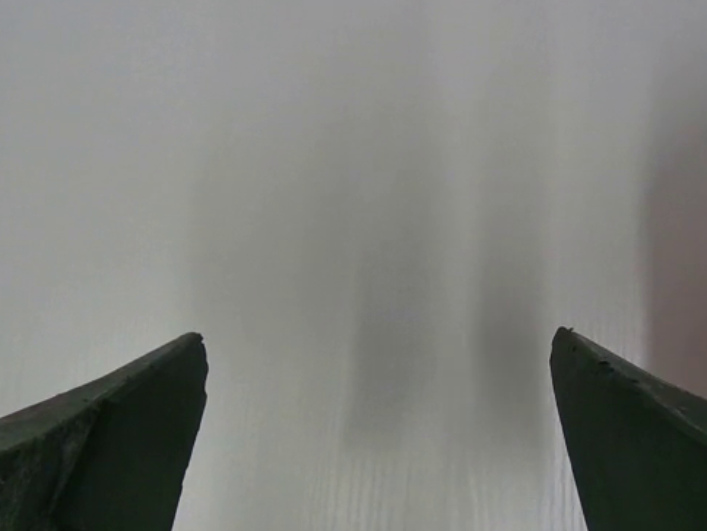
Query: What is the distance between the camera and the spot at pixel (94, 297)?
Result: Depth: 27.9 centimeters.
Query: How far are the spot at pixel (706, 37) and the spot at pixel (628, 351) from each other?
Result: It comes to 14.0 centimeters.
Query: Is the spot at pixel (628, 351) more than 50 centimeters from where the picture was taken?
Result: no
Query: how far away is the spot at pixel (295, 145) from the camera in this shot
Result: Its depth is about 26.7 centimeters.
